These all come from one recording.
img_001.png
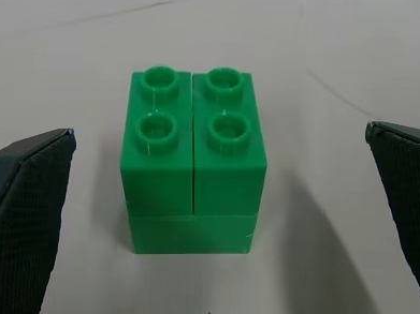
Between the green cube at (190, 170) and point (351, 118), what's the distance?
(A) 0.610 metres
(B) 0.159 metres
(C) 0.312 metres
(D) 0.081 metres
(D) 0.081 metres
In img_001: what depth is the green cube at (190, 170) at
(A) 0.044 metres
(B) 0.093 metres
(B) 0.093 metres
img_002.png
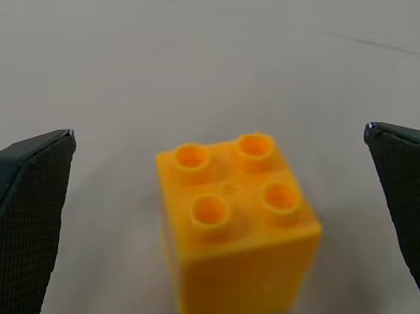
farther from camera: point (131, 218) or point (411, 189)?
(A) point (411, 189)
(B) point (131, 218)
(B) point (131, 218)
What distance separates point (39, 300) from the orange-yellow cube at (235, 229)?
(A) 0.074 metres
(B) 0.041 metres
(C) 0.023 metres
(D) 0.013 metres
(B) 0.041 metres
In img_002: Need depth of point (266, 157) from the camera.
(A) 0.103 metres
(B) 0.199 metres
(A) 0.103 metres
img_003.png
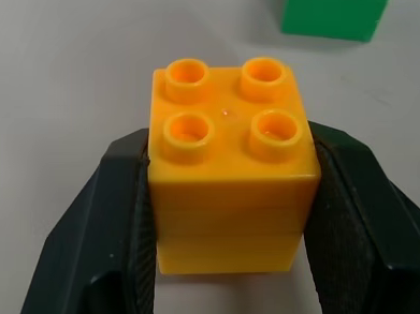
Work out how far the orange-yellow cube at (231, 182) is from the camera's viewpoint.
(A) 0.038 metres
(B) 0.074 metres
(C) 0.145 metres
(B) 0.074 metres
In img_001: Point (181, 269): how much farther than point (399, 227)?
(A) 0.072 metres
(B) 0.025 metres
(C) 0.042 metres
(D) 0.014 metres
(B) 0.025 metres
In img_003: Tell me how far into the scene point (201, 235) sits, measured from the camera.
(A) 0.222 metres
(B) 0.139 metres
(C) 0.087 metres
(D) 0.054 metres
(C) 0.087 metres
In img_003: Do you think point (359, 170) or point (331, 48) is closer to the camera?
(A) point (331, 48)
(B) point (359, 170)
(B) point (359, 170)
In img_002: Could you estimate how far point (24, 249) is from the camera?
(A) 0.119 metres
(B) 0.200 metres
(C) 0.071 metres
(C) 0.071 metres
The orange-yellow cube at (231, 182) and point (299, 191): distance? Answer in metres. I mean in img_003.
0.013 metres
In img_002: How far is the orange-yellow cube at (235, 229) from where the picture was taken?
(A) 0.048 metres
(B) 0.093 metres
(B) 0.093 metres
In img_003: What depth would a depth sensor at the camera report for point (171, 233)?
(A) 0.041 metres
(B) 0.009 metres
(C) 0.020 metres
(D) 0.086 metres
(D) 0.086 metres
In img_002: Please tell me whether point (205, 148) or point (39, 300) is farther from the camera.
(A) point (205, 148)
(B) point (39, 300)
(A) point (205, 148)
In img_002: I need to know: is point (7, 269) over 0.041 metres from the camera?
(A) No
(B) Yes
(B) Yes
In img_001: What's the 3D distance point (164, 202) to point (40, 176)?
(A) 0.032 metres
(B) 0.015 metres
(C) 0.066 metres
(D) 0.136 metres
(A) 0.032 metres
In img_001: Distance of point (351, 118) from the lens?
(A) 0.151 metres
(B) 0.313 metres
(A) 0.151 metres
